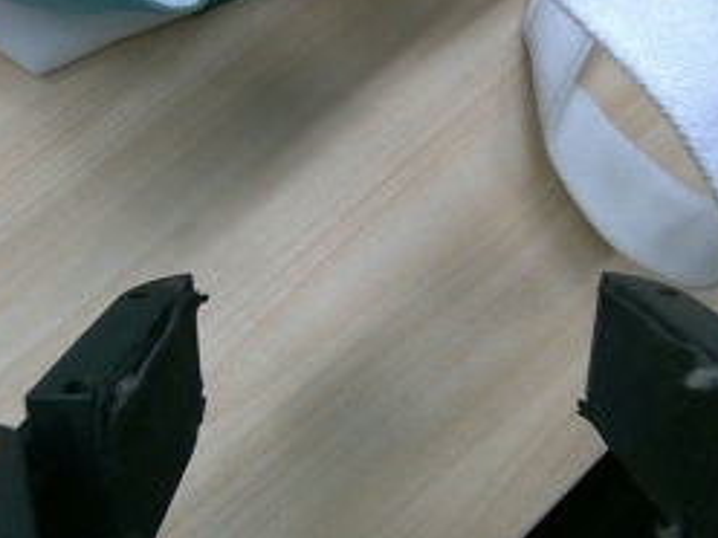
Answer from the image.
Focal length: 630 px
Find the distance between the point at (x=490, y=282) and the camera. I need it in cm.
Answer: 15.2
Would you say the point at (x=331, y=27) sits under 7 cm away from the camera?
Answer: No.
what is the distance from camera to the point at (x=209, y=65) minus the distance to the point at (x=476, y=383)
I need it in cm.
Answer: 2.5
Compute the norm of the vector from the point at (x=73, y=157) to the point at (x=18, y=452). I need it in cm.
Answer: 11.7
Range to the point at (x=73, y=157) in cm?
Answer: 16.4
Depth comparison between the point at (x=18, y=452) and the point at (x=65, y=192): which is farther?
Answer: point at (x=65, y=192)
